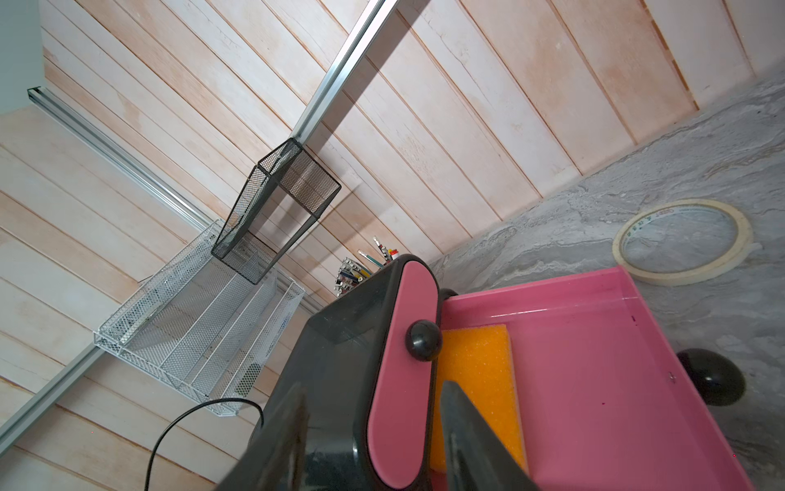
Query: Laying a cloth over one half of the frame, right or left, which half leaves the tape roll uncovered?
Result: left
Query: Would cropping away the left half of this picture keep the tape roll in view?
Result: yes
